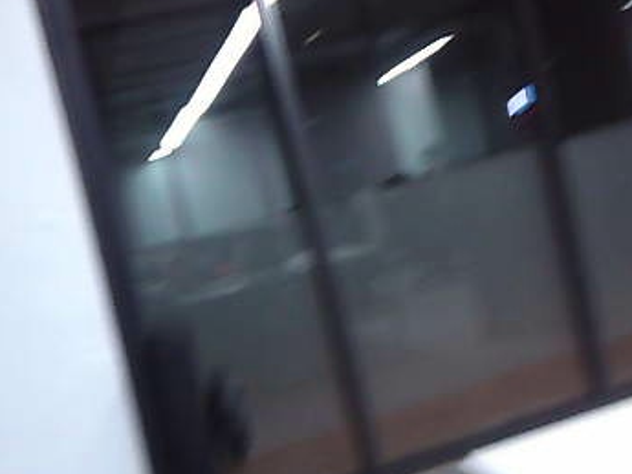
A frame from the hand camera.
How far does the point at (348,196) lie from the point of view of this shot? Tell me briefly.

3.02 m, roughly.

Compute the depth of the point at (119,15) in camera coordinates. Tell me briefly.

Somewhere near 2.74 m.

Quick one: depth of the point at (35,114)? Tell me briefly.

It's 0.43 m away.

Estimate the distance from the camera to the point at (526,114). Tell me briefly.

Close to 3.05 m.

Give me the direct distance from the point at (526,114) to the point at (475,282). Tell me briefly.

Looks like 0.64 m.

